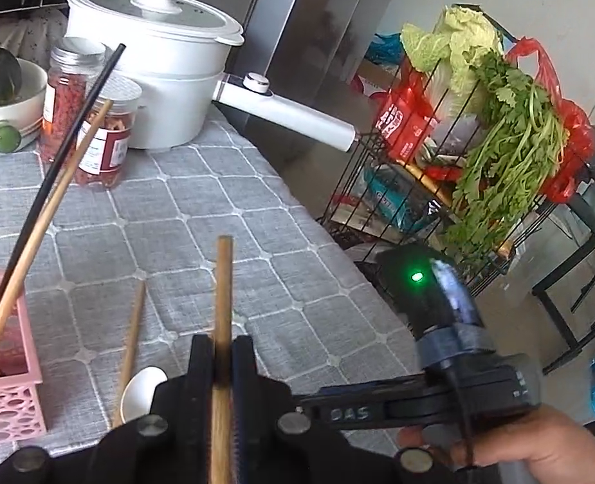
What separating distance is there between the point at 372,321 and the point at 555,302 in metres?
1.534

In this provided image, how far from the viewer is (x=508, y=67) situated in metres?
0.384

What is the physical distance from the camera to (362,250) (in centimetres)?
64.9

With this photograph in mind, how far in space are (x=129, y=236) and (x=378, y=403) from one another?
0.295 m

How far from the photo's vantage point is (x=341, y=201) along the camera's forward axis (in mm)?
694

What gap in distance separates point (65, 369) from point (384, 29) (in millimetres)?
2879

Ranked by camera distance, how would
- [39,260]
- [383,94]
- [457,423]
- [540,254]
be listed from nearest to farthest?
1. [457,423]
2. [39,260]
3. [540,254]
4. [383,94]

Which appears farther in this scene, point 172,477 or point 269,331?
point 269,331

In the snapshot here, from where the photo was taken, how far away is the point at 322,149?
4.817 feet

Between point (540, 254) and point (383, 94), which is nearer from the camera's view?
point (540, 254)

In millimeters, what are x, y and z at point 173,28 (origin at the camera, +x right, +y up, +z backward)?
(-122, 229, -363)

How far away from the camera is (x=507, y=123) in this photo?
369 millimetres

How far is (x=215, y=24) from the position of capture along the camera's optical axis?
44.5 cm

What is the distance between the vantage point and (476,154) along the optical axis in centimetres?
39.9

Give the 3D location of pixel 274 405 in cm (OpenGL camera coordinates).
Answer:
(-0.4, -3.8, -8.7)

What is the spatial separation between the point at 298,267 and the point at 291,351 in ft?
0.382

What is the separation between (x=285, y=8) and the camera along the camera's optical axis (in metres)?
0.584

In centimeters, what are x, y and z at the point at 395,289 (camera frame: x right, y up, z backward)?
(5.5, -2.6, -21.7)

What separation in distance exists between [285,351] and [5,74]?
42.8 centimetres

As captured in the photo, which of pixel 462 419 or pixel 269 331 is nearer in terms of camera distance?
pixel 462 419

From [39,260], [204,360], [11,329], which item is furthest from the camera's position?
[39,260]

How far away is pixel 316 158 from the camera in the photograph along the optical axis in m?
1.390

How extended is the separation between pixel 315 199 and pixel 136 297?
89.8 cm
